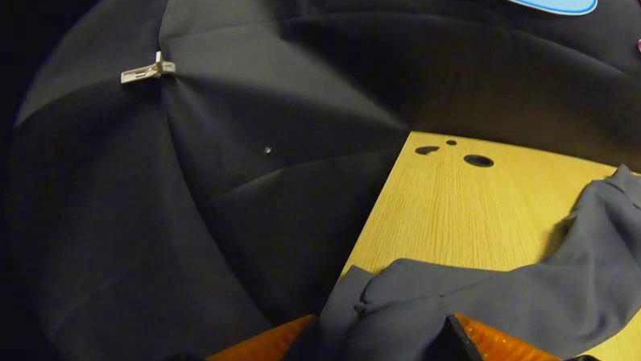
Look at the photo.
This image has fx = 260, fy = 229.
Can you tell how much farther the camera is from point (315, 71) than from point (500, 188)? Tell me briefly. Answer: Depth-wise, point (315, 71) exceeds point (500, 188) by 14.1 centimetres.
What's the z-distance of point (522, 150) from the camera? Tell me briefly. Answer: In camera coordinates, point (522, 150) has a depth of 38.9 centimetres.
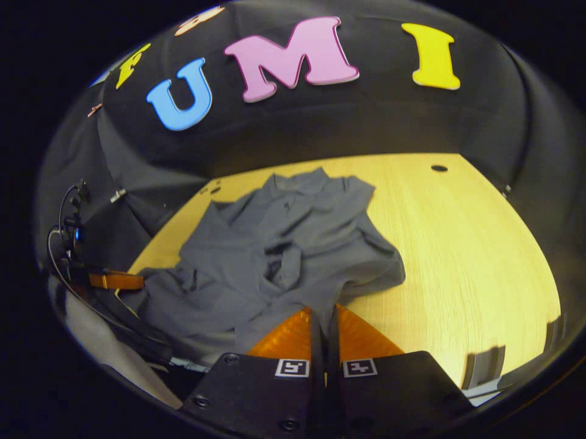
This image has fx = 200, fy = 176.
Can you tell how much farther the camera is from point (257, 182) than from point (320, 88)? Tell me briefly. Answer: Depth-wise, point (257, 182) exceeds point (320, 88) by 25.2 centimetres.
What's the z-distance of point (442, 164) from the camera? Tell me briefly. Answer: In camera coordinates, point (442, 164) has a depth of 49.6 centimetres.
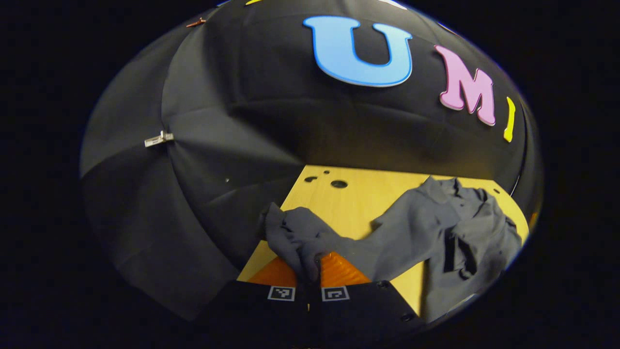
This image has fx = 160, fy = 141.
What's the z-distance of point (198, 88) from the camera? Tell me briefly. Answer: In camera coordinates, point (198, 88) has a depth of 32.5 centimetres.
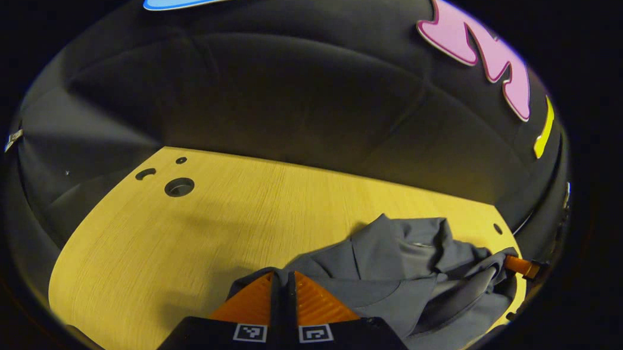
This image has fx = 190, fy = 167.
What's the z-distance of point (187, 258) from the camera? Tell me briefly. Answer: In camera coordinates, point (187, 258) has a depth of 16.5 centimetres.
